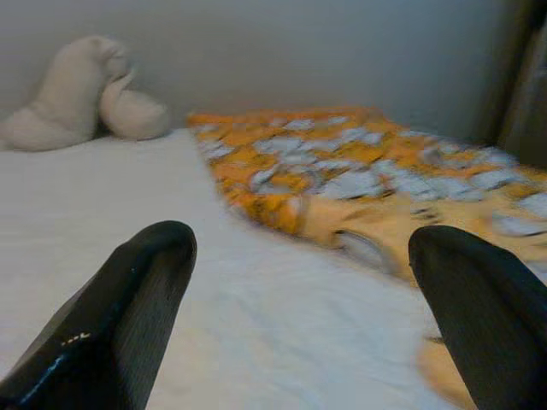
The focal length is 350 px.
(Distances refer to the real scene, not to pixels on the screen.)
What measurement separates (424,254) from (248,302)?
1.189ft

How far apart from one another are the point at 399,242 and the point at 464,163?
53.2cm

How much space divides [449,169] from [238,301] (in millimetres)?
660

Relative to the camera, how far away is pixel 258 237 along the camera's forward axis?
58.0 cm

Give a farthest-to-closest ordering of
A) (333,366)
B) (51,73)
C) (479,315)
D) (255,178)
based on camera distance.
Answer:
(51,73), (255,178), (333,366), (479,315)

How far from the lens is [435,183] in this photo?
77.7 centimetres

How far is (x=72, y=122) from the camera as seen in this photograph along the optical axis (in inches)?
40.45

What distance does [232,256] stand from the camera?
0.53 m

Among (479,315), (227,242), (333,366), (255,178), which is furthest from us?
(255,178)

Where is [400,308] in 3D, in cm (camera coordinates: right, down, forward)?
(15.1, 12.5, 42.6)

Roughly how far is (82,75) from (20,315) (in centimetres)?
82.6

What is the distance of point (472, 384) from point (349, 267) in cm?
43.0

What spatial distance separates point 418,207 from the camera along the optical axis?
0.65m

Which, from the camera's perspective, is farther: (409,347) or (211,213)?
(211,213)

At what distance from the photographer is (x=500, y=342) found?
0.223 feet

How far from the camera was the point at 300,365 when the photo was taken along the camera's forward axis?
35.7cm

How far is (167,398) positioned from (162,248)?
11.97 inches

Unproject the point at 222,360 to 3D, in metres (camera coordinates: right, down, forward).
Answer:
(-0.055, 0.159, 0.361)

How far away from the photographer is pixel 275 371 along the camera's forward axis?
351mm

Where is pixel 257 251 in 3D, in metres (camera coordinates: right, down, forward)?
(-0.028, 0.070, 0.541)

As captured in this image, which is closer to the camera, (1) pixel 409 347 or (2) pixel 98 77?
(1) pixel 409 347

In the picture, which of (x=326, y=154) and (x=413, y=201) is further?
(x=326, y=154)

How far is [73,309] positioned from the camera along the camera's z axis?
62mm
